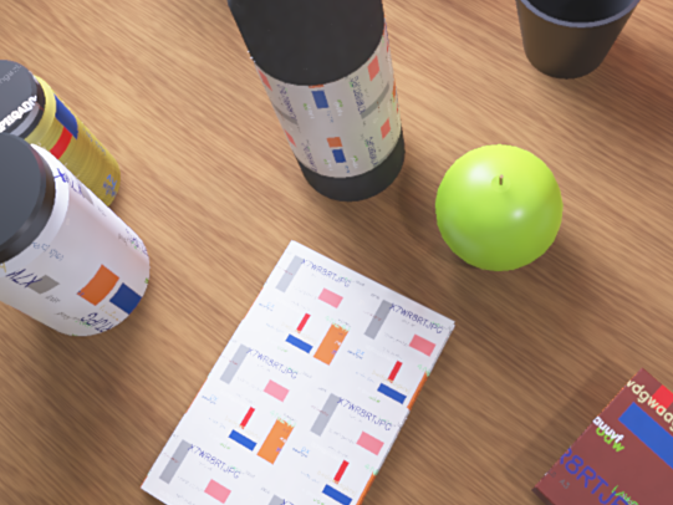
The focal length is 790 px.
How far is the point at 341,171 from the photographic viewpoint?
50.1 centimetres

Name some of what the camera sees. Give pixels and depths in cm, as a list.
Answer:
- jar (26,234): 41.4 cm
- book (300,414): 49.2 cm

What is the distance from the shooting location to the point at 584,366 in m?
0.484

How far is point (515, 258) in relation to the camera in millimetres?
466

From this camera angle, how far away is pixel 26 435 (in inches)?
20.68

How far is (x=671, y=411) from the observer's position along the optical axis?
0.439m

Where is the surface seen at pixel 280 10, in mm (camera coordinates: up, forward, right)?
(111, 362, -26)

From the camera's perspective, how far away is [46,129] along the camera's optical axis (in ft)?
1.571

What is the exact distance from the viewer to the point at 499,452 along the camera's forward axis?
0.476m

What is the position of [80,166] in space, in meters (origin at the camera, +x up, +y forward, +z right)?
(0.056, 0.520, -0.164)

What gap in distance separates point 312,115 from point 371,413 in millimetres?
184

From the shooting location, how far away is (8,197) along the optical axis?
16.47 inches

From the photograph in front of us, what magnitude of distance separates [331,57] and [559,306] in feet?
0.738
